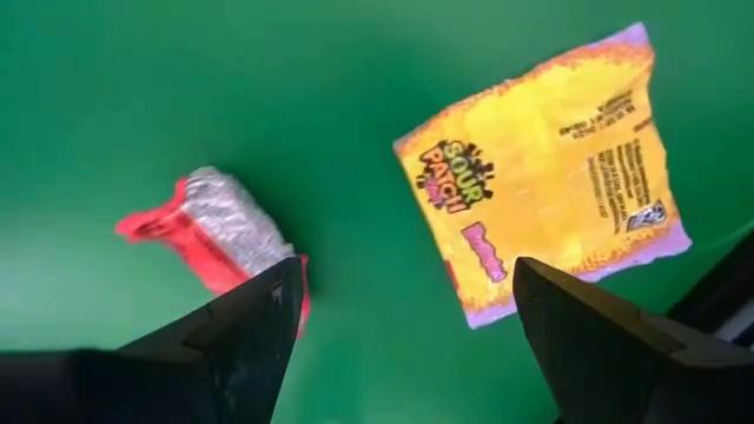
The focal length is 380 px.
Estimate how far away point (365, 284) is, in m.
0.144
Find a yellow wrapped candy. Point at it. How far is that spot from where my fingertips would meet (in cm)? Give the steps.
Where the fingertips would meet: at (412, 274), depth ≈ 10.9 cm
Yellow wrapped candy: at (549, 165), depth ≈ 11.9 cm
Forward = object depth - fingertip depth = 11.9 - 10.9 = 1.0 cm
Right of the fingertips ≈ 4.4 cm
Down from the fingertips ≈ -3.2 cm
Total distance = sqrt(forward^2 + right^2 + down^2) = sqrt(1.0^2 + 4.4^2 + (-3.2)^2) = 5.5 cm
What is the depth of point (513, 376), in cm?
15.3
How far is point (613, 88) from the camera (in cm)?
11.2
